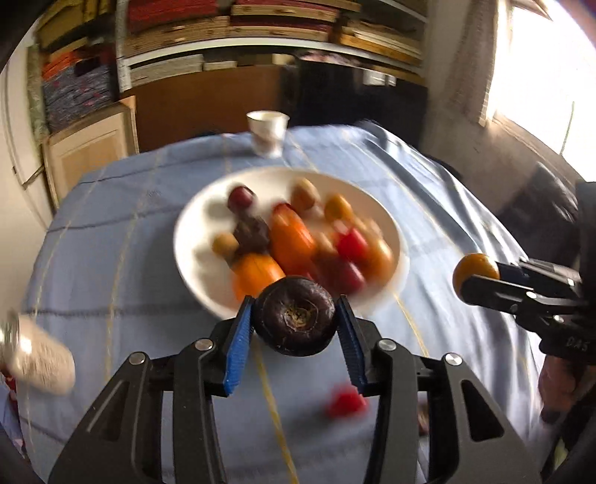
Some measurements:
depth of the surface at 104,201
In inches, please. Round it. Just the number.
12
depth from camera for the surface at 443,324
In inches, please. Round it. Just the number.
8
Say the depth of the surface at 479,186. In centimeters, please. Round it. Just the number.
110
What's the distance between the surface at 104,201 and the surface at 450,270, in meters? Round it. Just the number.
0.58
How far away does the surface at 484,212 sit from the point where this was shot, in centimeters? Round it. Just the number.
36
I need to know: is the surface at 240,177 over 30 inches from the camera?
Nope.
